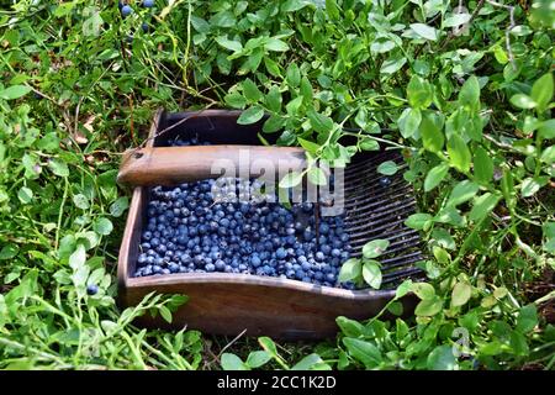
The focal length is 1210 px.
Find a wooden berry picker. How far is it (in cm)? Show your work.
Location: (262, 231)
Edge pixels: (131, 204), (419, 261)
Apparent size = √((419 - 131)² + (261 - 204)²) = 294 px
Actual size ≈ 22.8 cm
Distance = focal length · actual size / apparent size = 1210 · 22.8 / 294 = 93.8 cm
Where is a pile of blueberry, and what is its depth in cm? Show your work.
Location: (239, 235)
Edge pixels: (148, 222), (348, 247)
Apparent size = √((348 - 148)² + (247 - 222)²) = 202 px
Actual size ≈ 15.9 cm
Distance = focal length · actual size / apparent size = 1210 · 15.9 / 202 = 95.2 cm
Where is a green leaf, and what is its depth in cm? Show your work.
Location: (363, 352)
Edge pixels: (343, 338), (380, 362)
Apparent size = √((380 - 343)² + (362 - 338)²) = 44 px
Actual size ≈ 3.1 cm
Distance = focal length · actual size / apparent size = 1210 · 3.1 / 44 = 85.2 cm
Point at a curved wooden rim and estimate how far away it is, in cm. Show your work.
Location: (254, 280)
Edge pixels: (128, 278), (392, 293)
Apparent size = √((392 - 128)² + (293 - 278)²) = 264 px
Actual size ≈ 19.2 cm
Distance = focal length · actual size / apparent size = 1210 · 19.2 / 264 = 88.0 cm
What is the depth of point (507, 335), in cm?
85.5
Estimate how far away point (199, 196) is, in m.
0.979
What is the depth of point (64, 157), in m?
0.940
